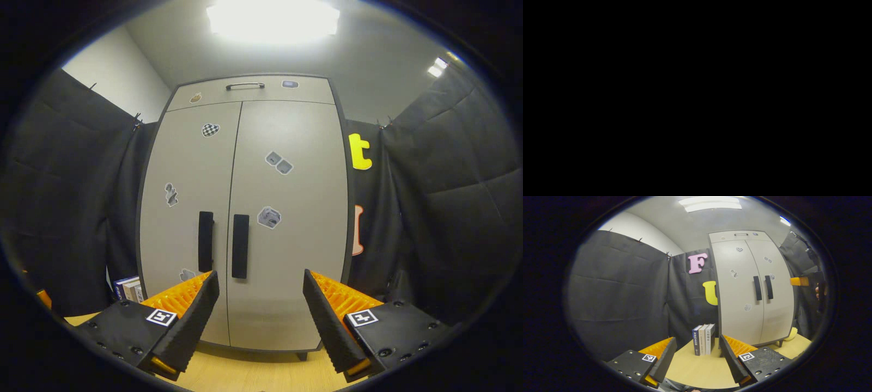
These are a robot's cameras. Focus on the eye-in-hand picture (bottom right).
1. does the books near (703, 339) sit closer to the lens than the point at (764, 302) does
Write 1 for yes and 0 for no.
0
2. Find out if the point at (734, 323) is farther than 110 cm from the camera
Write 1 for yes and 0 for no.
0
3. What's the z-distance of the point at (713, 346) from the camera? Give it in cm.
67.2 cm
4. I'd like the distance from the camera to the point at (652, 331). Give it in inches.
34.3 in
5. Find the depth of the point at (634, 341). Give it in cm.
60.4 cm
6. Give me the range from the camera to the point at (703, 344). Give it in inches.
22.8 in
